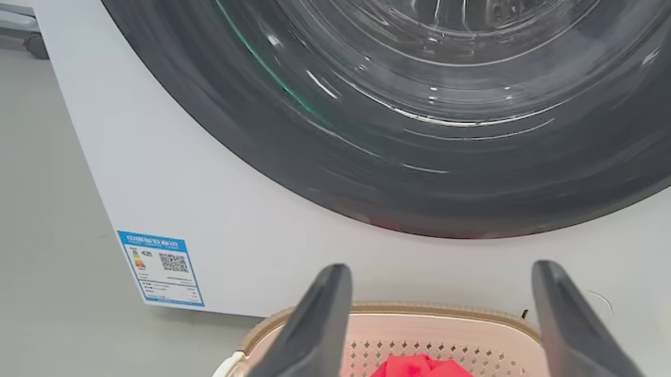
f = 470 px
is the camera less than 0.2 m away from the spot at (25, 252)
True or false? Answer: false
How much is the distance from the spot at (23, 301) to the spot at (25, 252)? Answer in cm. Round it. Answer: about 6 cm
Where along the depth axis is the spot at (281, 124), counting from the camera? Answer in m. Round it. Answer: about 0.31 m
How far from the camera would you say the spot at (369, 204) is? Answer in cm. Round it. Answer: about 34 cm
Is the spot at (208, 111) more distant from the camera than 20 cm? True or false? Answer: true
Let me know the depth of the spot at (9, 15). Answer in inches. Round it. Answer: about 36 in
